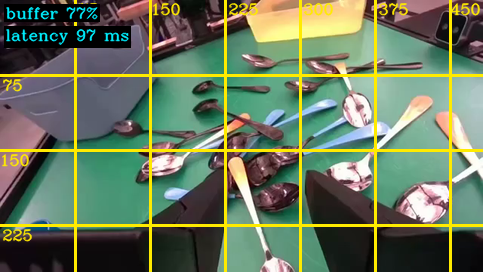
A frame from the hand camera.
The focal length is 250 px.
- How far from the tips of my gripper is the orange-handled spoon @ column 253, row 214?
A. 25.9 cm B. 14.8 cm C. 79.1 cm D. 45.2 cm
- B.
